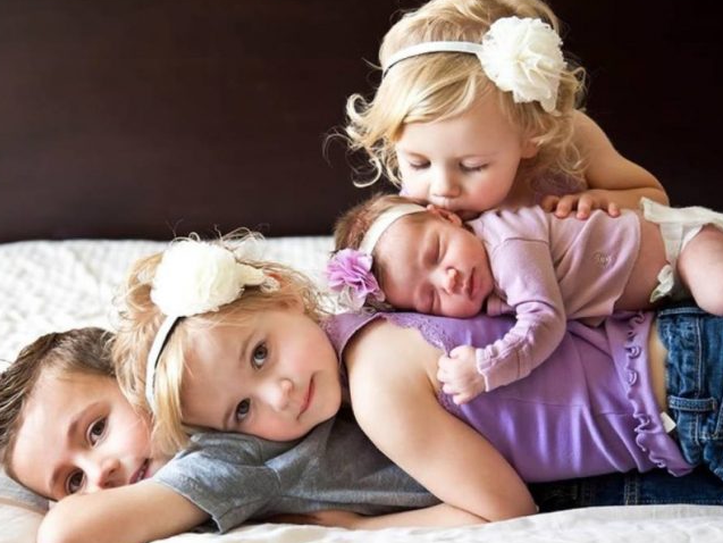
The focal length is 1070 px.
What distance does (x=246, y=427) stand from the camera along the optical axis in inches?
49.2

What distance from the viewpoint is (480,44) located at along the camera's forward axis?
1.38 metres

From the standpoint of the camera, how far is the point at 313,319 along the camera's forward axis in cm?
134

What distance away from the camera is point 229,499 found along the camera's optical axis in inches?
47.0

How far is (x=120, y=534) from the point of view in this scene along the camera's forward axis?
3.79 feet

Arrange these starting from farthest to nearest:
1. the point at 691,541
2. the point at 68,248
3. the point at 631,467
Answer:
the point at 68,248 → the point at 631,467 → the point at 691,541

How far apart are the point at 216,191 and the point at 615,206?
1.48 meters

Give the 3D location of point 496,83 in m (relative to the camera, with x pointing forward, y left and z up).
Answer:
(1.34, -0.17, 0.23)

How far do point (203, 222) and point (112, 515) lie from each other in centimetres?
162

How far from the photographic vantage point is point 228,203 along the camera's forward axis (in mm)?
2719

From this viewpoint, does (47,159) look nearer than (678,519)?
No

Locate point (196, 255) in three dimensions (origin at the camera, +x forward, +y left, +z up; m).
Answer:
(1.25, 0.19, 0.02)

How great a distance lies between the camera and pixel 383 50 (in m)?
1.48

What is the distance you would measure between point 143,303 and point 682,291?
679mm

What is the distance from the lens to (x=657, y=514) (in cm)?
123

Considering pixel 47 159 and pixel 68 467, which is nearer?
pixel 68 467

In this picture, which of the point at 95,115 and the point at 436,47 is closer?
the point at 436,47

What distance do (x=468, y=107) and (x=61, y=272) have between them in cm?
132

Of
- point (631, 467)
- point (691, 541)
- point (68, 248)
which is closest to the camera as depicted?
point (691, 541)

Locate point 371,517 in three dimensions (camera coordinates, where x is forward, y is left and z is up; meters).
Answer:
(1.29, -0.01, -0.29)

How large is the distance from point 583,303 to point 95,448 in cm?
62

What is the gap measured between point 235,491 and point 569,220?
20.8 inches

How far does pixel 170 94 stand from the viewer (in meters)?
2.65
